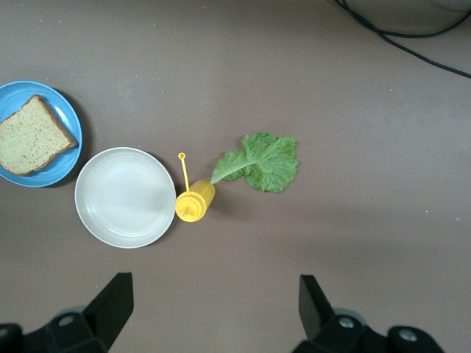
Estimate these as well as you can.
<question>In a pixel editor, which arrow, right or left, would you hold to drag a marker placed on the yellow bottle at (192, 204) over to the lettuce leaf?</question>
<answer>right</answer>
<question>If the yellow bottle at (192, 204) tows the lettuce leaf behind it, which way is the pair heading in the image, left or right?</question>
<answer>left</answer>
